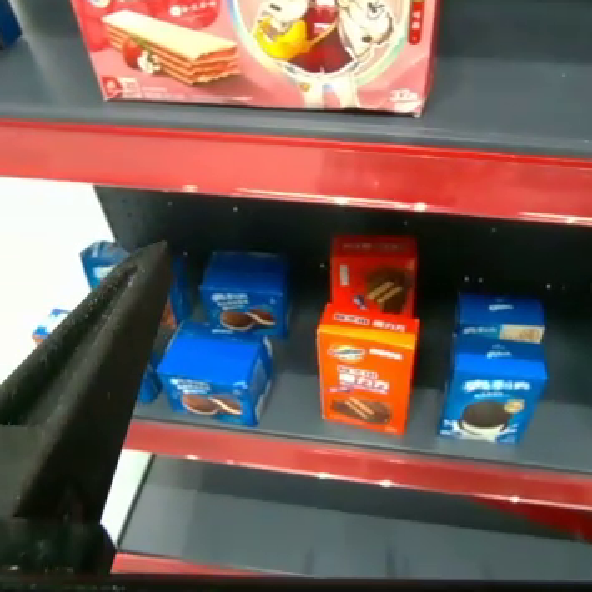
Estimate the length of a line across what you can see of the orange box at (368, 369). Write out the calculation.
Physical span ≈ 10.2 cm
Opposite edges: (319, 362), (411, 376)
Span in pixels = √((411 - 319)² + (376 - 362)²) = 93 px
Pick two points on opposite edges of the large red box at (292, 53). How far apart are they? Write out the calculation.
Physical span ≈ 22.6 cm
Opposite edges: (89, 53), (432, 53)
Span in pixels = 432 - 89 = 343 px
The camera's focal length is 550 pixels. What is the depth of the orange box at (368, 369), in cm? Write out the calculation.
Depth = focal length × physical span / span in pixels = 550 × 10.2 / 93 = 60.3 cm
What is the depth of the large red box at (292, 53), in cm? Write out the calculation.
Depth = focal length × physical span / span in pixels = 550 × 22.6 / 343 = 36.2 cm
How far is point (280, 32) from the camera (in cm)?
33.3
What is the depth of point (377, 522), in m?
1.016
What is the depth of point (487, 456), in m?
0.668
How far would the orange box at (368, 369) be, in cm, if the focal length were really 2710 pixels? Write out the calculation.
Depth = focal length × physical span / span in pixels = 2710 × 10.2 / 93 = 297.2 cm
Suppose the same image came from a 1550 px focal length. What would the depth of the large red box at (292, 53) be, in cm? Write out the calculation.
Depth = focal length × physical span / span in pixels = 1550 × 22.6 / 343 = 102.1 cm
